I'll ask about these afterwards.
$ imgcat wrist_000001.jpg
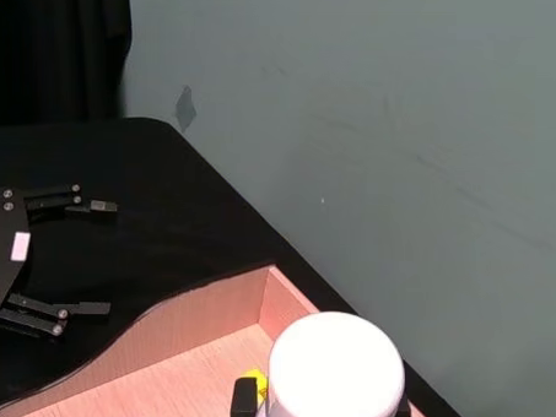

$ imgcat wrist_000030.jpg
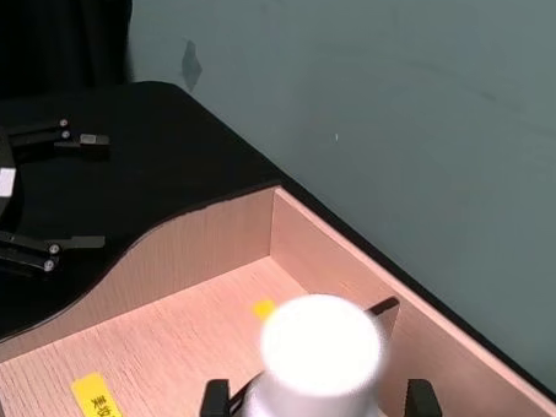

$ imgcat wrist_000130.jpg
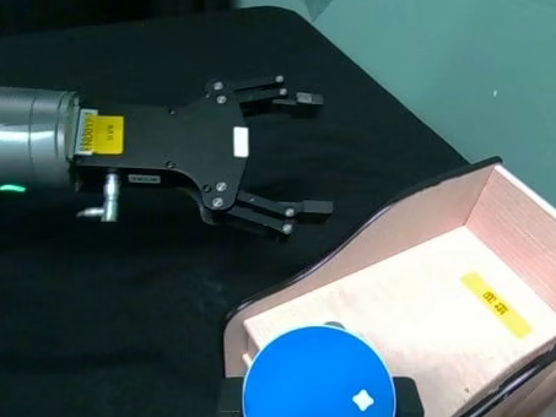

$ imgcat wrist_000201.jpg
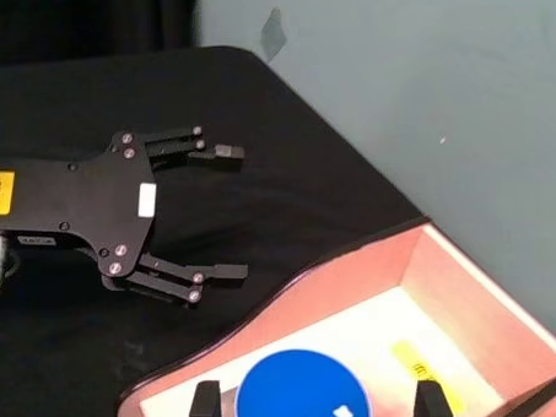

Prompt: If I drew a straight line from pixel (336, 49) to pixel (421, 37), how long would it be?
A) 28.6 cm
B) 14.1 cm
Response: B

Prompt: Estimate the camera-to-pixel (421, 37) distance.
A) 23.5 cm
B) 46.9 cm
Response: B

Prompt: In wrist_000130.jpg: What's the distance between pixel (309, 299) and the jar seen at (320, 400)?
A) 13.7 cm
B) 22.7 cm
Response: A

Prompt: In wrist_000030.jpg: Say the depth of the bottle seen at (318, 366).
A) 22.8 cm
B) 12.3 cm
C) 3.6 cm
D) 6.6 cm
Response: B

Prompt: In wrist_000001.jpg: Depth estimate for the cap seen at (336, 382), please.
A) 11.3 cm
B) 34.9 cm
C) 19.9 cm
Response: A

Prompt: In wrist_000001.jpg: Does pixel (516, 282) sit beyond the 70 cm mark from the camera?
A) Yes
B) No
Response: B

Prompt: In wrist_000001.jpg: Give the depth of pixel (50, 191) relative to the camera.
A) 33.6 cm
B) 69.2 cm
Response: A

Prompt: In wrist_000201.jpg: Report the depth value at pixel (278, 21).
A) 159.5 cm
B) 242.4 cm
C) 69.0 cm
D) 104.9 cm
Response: C

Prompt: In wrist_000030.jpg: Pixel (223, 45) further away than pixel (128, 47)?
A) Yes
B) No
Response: B

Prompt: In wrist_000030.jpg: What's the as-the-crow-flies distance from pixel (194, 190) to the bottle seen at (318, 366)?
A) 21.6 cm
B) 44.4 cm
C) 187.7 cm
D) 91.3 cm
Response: B

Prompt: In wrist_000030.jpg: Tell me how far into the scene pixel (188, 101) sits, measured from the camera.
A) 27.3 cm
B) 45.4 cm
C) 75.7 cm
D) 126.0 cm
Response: C

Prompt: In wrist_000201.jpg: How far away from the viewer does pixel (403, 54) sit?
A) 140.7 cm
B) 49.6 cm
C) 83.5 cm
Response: B

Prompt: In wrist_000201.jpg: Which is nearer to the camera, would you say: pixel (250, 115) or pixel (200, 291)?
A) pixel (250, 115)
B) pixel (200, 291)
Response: B

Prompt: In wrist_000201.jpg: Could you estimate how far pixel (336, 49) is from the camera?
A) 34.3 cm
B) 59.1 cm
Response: B

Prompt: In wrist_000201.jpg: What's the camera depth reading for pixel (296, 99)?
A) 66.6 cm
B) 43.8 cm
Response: A

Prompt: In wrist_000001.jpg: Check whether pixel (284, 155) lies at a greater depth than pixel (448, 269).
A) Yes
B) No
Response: A

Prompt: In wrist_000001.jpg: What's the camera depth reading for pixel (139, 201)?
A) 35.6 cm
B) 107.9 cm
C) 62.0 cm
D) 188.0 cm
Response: C

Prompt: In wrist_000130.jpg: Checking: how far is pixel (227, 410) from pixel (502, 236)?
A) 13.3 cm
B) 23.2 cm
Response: B

